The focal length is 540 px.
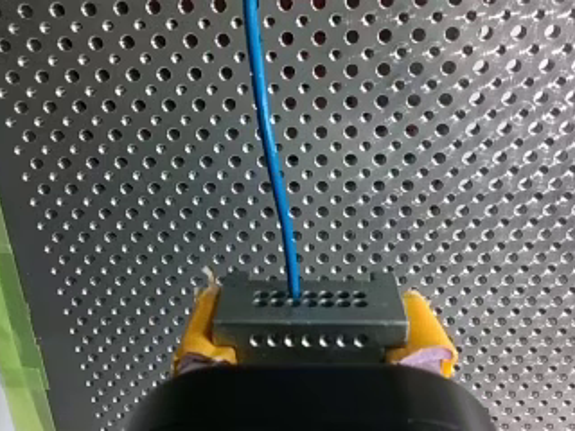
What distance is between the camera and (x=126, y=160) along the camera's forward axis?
384 mm

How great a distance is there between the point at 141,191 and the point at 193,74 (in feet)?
0.309

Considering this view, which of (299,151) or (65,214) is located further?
(65,214)

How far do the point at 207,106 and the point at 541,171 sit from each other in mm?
231

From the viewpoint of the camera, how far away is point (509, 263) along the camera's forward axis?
0.402m

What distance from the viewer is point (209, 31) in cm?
33.9

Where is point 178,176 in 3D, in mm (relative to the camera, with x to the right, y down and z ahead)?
(-77, -27, 386)

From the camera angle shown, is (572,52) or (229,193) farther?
(229,193)

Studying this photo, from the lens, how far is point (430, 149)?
1.197ft

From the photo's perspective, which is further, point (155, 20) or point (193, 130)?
point (193, 130)

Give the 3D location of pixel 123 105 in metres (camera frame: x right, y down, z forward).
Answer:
(-0.109, -0.073, 0.365)

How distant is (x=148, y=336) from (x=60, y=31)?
0.245 meters

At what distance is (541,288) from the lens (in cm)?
41.1

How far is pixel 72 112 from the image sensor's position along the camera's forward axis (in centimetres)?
36.9

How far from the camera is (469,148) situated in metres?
0.363

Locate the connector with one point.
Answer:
(311, 311)

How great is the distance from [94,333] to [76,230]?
10.0 cm

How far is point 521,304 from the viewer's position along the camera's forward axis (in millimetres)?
419
